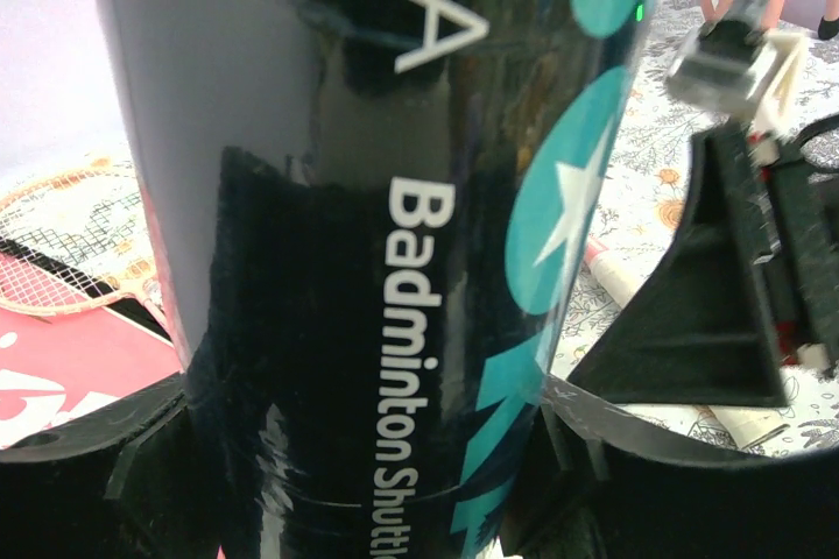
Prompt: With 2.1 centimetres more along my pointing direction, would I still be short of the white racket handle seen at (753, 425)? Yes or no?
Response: Yes

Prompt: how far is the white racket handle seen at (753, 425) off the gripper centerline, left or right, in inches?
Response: Right 9.0 inches

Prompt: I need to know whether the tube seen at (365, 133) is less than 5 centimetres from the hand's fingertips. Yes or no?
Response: No

